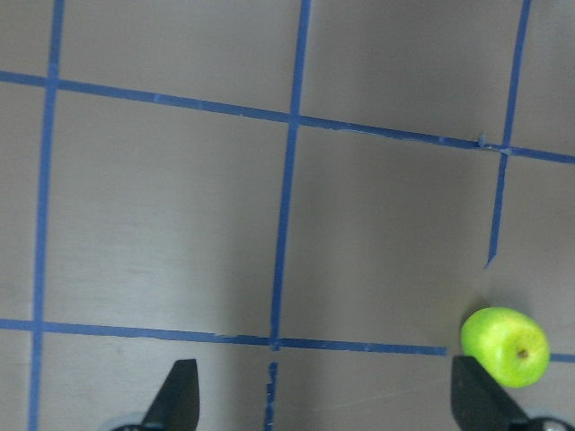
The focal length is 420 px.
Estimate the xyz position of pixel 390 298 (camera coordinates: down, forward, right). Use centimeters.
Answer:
(9.1, 46.3, 11.2)

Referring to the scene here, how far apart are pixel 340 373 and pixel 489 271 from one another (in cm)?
20.6

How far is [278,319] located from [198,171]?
178 millimetres

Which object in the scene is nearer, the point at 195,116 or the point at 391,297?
the point at 195,116

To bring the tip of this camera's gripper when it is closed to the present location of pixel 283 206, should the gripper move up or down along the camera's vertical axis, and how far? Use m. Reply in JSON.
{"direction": "up", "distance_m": 0.068}

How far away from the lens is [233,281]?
1.439 feet

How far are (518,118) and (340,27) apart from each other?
8.96 inches

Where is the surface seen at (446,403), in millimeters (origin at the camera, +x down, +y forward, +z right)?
(215, 479, 180)

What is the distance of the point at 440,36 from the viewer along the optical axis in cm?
45.5

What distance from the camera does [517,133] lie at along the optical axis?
1.554 ft

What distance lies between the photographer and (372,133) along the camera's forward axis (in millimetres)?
451

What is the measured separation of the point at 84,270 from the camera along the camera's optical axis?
418 millimetres

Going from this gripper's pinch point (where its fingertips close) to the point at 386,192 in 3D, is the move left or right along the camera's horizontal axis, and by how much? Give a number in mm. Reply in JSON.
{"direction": "right", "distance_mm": 94}

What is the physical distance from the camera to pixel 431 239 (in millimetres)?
466

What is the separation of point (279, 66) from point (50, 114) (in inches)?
9.12

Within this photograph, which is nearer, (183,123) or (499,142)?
(183,123)

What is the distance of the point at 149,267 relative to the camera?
42.6cm

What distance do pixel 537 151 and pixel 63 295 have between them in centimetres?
53.8

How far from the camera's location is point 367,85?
1.468 feet

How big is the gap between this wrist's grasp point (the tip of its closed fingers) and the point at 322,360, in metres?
0.31

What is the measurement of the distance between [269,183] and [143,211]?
13.1cm

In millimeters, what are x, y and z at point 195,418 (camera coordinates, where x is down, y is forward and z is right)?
(69, 141, -32)

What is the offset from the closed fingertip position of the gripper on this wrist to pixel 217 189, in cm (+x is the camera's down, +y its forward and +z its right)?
(-8.6, 27.1, -8.7)

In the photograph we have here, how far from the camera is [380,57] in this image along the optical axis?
0.45m

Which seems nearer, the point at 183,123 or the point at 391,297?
the point at 183,123
